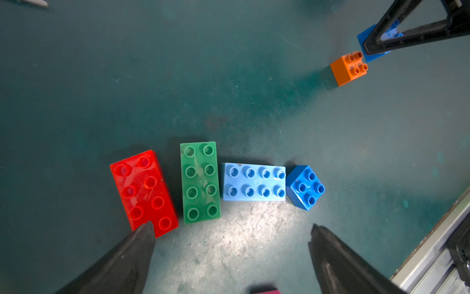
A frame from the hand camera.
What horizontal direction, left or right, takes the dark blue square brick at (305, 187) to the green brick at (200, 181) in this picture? left
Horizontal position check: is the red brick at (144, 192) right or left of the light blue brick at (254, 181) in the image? left
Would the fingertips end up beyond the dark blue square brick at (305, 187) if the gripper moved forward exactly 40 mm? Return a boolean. False
